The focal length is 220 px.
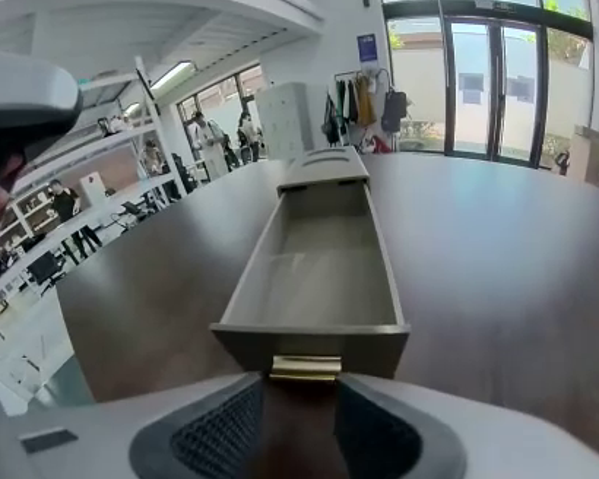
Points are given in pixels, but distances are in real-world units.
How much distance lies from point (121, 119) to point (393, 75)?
13.492 ft

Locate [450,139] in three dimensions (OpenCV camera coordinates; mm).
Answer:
(2743, -1880, 3419)

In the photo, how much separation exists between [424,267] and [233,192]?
49.3 centimetres

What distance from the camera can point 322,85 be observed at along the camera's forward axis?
12.103 feet

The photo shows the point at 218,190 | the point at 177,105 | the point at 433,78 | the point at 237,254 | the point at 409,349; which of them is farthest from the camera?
the point at 177,105

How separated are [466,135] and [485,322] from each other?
464.1cm

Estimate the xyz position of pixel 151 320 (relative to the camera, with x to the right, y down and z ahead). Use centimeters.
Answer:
(-16.8, 8.8, 20.7)

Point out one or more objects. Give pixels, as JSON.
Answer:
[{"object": "drawer", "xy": [319, 273]}]

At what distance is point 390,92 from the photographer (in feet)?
9.80

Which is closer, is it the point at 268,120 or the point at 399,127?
the point at 399,127

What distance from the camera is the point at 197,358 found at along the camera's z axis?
0.16m

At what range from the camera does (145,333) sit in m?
0.19

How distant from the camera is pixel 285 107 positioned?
3807mm

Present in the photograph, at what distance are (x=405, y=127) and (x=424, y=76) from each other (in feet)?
3.24

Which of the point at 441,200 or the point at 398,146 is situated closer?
the point at 441,200

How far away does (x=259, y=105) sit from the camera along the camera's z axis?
3996 mm

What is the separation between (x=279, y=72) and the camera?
384.6cm

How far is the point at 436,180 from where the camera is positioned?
40.4 centimetres
